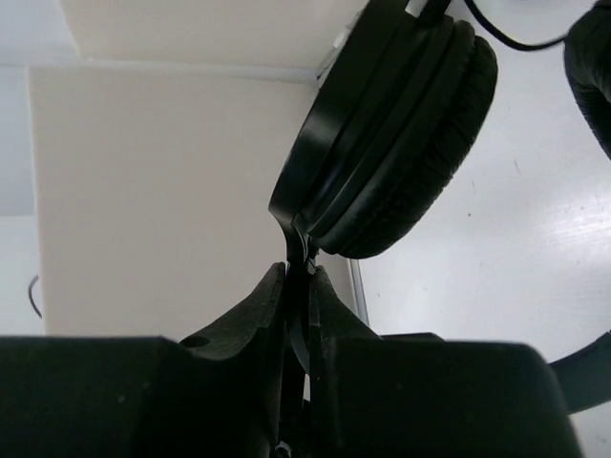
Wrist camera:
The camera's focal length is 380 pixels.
Looking at this photo, is the point at (115,103) or the point at (345,324) farther from where the picture was taken?
point at (115,103)
what is distance of the headphones at (410,143) to the camera
Report lengths in centimetres.
9.5
The point at (353,221) closer than the point at (463,168)?
yes
Verify: the point at (436,110) has smaller depth from the camera than the point at (539,174).
yes
What's the spatial distance between the headphones at (410,143) and the point at (463,168), in centimetres?
44.9
In this picture, how far from the camera is the point at (457,38), in centimetres?
9.5
If you measured straight from the point at (457,38) to the point at (539,174) with a ruler, what would you get, in centimetres?
38.1
Measure the point at (436,110) to the point at (353,221), straight line. Report lengths in centimetres.
3.6
